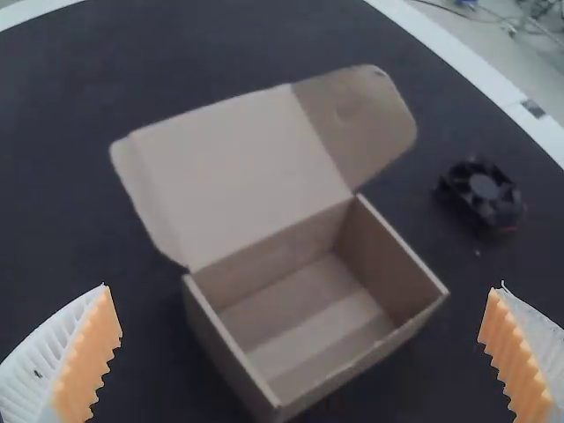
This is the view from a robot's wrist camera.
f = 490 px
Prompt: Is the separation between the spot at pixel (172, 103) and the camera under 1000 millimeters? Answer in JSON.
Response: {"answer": true}

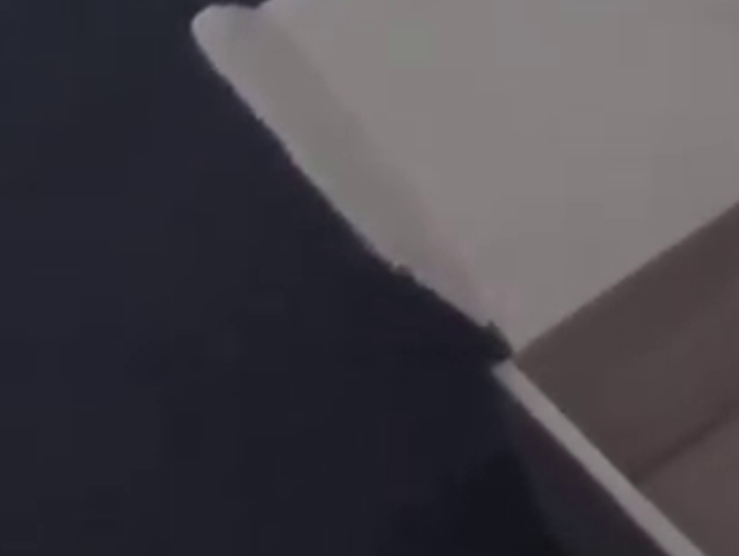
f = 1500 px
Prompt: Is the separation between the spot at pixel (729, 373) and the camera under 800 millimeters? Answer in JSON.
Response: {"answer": true}

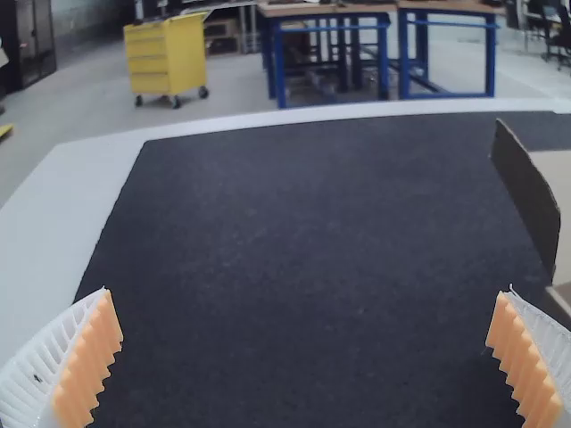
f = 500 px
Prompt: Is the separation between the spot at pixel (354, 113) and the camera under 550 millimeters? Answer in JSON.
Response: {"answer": false}

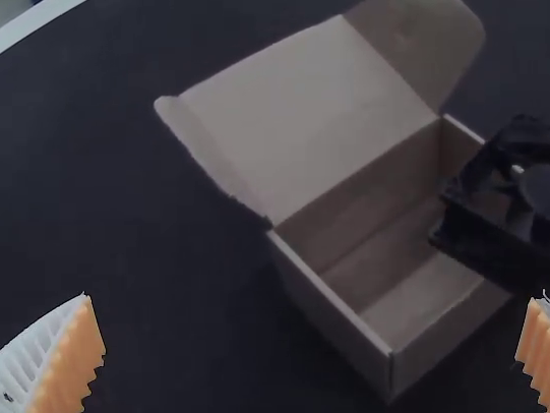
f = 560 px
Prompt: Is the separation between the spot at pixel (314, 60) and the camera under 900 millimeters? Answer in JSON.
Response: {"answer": true}

